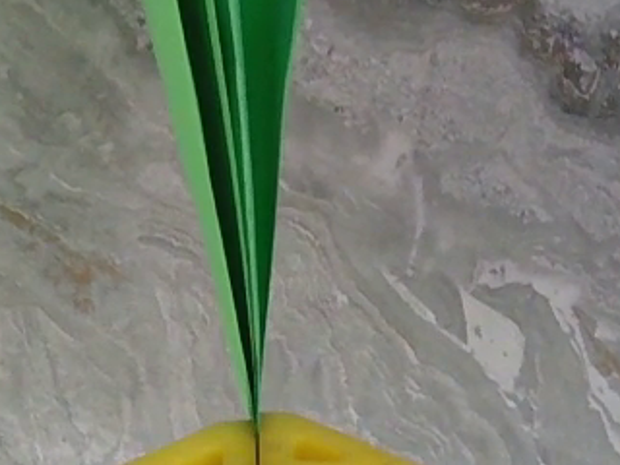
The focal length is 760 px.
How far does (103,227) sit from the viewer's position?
19.3 centimetres

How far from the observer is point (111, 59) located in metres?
0.194

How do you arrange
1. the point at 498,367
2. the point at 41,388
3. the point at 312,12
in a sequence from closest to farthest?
1. the point at 41,388
2. the point at 312,12
3. the point at 498,367

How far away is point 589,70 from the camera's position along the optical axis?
0.276 m

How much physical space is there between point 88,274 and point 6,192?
0.029m

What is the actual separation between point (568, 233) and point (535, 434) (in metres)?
0.068

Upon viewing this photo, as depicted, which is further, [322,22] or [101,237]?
[322,22]

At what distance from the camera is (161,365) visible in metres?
0.200

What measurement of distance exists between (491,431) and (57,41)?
0.178 m

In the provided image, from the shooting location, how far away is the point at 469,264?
0.249 m

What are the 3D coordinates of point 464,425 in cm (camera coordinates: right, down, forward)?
(4.8, 6.0, 24.7)

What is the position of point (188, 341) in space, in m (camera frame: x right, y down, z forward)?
(-0.033, 0.029, 0.204)

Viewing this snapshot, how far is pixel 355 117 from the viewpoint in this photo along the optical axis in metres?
0.229

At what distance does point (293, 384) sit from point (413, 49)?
110 millimetres

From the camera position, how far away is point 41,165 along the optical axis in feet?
0.607

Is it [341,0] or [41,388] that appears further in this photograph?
[341,0]

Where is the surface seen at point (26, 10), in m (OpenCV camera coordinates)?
(-0.072, -0.056, 0.183)

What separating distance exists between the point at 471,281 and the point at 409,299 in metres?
0.025

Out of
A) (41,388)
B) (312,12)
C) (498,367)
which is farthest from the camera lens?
(498,367)

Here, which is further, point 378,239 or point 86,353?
point 378,239

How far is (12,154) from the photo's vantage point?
0.182m

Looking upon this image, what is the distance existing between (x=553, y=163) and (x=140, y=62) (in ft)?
0.485

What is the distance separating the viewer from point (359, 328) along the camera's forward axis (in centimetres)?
22.9
